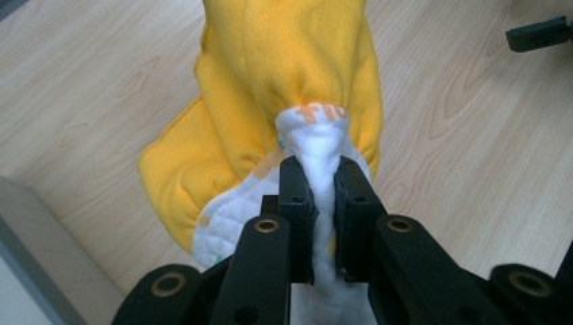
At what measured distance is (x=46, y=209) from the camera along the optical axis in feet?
0.831

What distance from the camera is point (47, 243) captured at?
204mm

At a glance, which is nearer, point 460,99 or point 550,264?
point 550,264

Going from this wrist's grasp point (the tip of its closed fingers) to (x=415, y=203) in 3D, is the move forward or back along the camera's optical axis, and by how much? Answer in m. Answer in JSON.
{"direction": "forward", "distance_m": 0.137}

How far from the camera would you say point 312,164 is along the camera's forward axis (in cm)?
9.3

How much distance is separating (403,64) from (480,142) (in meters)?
0.105

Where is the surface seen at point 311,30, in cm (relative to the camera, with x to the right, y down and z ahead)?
(0.9, -4.3, 9.7)

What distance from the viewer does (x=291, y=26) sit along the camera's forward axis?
93mm

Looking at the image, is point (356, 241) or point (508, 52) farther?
point (508, 52)

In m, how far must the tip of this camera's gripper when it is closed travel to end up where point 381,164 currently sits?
0.167

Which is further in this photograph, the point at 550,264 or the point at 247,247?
the point at 550,264

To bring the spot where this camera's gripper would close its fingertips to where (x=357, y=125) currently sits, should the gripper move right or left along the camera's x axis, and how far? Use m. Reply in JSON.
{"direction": "right", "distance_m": 0.024}

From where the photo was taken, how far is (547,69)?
0.287 meters

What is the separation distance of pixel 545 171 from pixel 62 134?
447mm

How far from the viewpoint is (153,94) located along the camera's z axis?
29.5cm

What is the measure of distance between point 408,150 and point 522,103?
123 millimetres

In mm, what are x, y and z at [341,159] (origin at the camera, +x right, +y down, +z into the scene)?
(20, -1, 103)

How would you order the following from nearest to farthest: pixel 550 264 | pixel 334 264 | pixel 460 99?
pixel 334 264 → pixel 550 264 → pixel 460 99

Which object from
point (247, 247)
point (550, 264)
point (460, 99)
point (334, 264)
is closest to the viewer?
point (247, 247)

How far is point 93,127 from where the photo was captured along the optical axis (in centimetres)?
28.4

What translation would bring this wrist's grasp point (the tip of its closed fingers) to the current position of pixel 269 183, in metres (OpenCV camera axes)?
(-0.017, 0.002, 0.007)

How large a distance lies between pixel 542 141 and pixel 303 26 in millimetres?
285

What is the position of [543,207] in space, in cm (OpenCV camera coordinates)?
(21.8, 3.9, 24.4)

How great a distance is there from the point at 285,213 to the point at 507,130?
0.930 feet

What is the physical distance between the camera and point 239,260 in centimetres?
6.0

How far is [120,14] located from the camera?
0.333 m

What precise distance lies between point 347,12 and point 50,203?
29.5 centimetres
